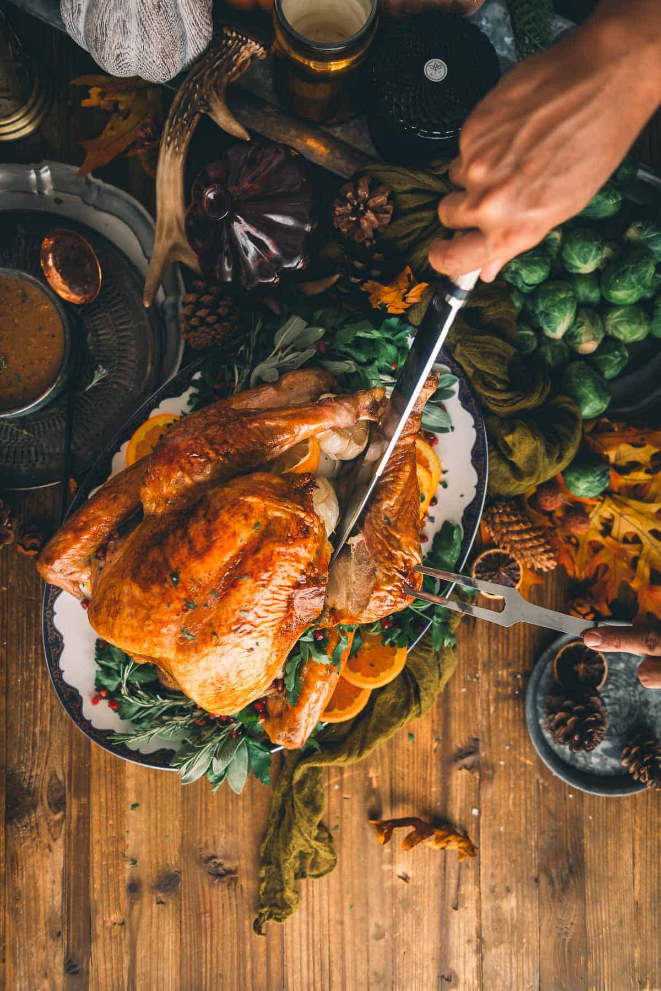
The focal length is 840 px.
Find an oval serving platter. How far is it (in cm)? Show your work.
Pixel: (173, 400)
Opposite edges: (45, 659), (480, 415)
Span in pixels = sqrt((480 - 45)^2 + (659 - 415)^2) = 499 px
True span ≈ 45.8 cm
Distance from the camera = focal length * true span / span in pixels = 840 * 45.8 / 499 = 77.1 cm
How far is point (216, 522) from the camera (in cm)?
62.5
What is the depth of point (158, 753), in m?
0.77
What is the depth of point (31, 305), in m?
0.75
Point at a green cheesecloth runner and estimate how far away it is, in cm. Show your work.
Pixel: (515, 466)
Opposite edges: (283, 917), (444, 168)
Span in pixels = sqrt((444 - 283)^2 + (917 - 168)^2) = 766 px
True span ≈ 71.7 cm
Distance from the camera = focal length * true span / span in pixels = 840 * 71.7 / 766 = 78.6 cm
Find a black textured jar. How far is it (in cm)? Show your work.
Pixel: (427, 85)
Opposite edges: (391, 161), (459, 18)
Span in pixels = sqrt((459 - 391)^2 + (161 - 18)^2) = 158 px
True span ≈ 13.1 cm
Distance from the camera = focal length * true span / span in pixels = 840 * 13.1 / 158 = 69.6 cm
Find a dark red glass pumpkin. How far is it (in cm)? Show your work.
Pixel: (252, 215)
Opposite edges: (232, 281), (271, 145)
Span in pixels = sqrt((271 - 232)^2 + (281 - 145)^2) = 141 px
True span ≈ 12.2 cm
Distance from the camera = focal length * true span / span in pixels = 840 * 12.2 / 141 = 72.7 cm
